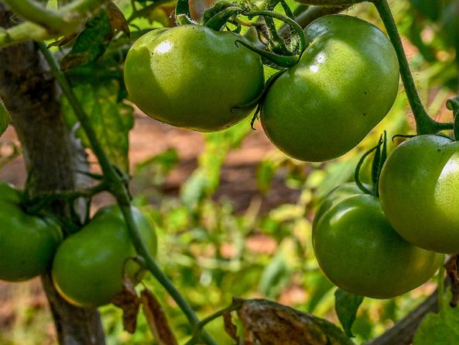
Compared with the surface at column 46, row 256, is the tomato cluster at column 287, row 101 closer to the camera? Yes.
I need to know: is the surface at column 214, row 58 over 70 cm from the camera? No.
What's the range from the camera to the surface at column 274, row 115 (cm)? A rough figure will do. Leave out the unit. 55
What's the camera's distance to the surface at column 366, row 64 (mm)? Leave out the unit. 543
